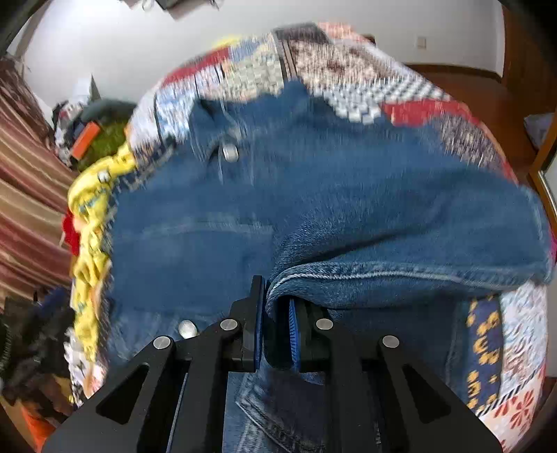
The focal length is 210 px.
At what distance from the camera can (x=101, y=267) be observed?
399 mm

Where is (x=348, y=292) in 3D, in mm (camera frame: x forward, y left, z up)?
(90, -35, -28)

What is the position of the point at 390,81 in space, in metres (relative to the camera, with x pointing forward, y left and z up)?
(0.255, -0.202, 0.253)

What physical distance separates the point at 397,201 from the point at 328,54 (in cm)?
44.3

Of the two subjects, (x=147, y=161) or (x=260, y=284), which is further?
(x=147, y=161)

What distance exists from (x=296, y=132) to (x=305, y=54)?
1.061ft

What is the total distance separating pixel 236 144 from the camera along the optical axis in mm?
227

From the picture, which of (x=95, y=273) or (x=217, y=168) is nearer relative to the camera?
(x=217, y=168)

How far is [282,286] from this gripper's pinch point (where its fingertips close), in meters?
0.039

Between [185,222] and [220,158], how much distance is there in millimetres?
83

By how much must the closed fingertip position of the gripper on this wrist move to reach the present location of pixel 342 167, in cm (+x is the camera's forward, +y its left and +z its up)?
(2.4, -5.4, 8.5)

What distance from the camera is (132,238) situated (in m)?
0.250

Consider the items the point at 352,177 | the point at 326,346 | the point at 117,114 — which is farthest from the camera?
the point at 117,114

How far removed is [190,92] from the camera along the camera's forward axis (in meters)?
0.469

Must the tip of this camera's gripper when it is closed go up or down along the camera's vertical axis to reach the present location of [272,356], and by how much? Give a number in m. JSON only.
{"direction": "down", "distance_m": 0.029}

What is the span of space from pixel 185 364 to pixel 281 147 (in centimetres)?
19.8

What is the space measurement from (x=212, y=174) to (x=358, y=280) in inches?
7.60

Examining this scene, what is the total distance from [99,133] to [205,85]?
49.30 inches

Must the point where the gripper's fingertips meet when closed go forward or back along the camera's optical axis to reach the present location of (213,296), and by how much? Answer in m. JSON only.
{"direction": "forward", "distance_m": 0.024}

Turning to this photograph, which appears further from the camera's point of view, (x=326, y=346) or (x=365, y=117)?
(x=365, y=117)

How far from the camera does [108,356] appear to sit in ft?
0.671

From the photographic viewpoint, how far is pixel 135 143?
0.495 m

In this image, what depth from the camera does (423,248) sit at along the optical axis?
100 millimetres

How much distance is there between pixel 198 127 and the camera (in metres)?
0.248

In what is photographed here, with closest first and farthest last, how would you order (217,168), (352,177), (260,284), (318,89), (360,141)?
(260,284) < (352,177) < (360,141) < (217,168) < (318,89)

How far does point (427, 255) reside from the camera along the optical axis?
9.8 cm

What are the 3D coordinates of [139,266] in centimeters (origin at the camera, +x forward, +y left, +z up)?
(21.5, 15.3, -4.2)
